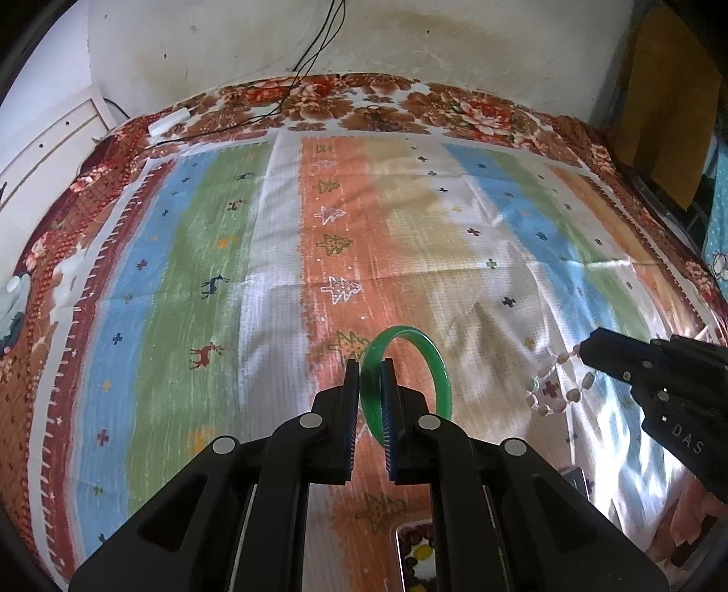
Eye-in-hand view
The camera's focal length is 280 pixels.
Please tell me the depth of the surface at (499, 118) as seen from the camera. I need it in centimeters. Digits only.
67.7
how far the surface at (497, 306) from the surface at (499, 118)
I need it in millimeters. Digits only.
750
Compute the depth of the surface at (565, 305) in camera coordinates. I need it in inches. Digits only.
11.9
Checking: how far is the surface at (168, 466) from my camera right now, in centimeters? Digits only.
16.0
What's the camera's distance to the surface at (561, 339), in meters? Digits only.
0.272
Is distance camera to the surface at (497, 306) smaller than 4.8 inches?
nope
